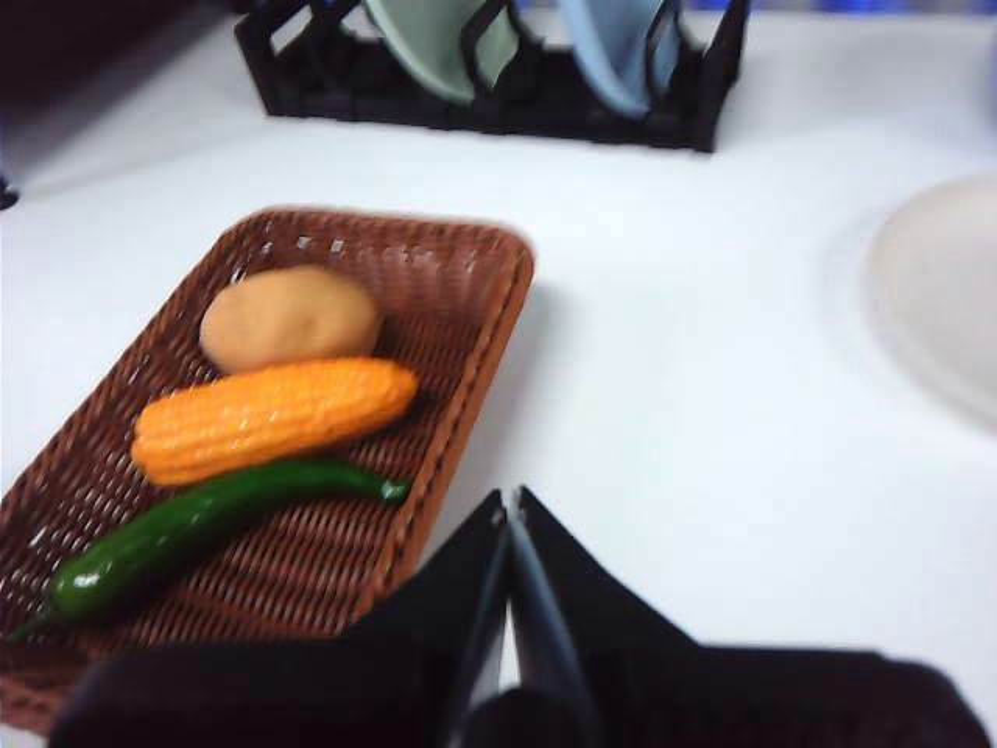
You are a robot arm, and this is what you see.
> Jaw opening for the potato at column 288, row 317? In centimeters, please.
5.0 cm.
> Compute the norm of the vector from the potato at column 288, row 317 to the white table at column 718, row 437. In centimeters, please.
23.2 cm.
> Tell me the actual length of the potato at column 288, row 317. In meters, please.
0.090 m.
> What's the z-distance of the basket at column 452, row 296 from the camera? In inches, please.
16.7 in.
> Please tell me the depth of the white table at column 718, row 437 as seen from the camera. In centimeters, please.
37.1 cm.
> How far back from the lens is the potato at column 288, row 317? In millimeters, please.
359 mm.
